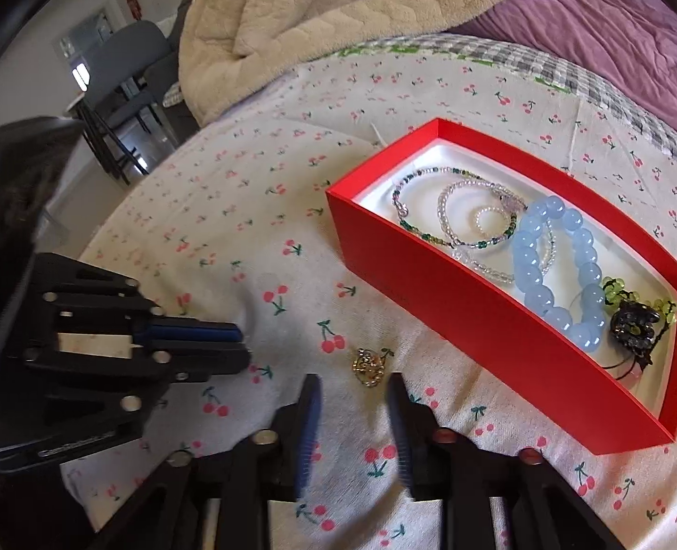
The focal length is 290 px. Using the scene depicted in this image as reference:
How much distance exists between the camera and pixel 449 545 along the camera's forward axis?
0.114ft

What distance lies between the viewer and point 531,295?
0.091 metres

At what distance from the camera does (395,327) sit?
0.140 metres

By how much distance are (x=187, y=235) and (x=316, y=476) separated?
0.669 feet

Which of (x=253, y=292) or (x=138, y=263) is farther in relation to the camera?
(x=138, y=263)

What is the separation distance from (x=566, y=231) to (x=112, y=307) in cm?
22.2

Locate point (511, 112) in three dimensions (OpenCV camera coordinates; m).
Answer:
(0.169, -0.171, 0.223)

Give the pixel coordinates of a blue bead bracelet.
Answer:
(558, 271)

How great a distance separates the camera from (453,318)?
0.370 feet

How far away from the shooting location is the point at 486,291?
85 millimetres

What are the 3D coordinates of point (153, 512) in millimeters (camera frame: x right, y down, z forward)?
(-47, 55, 42)

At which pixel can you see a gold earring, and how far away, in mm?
[368, 367], 132 mm

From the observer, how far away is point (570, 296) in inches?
3.70

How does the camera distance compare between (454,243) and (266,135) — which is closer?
(454,243)

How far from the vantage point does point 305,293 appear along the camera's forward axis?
158 millimetres

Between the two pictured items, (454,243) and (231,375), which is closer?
(454,243)

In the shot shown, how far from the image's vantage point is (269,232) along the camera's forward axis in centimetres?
18.3

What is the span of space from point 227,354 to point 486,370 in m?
0.124

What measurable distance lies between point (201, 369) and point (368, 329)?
83mm
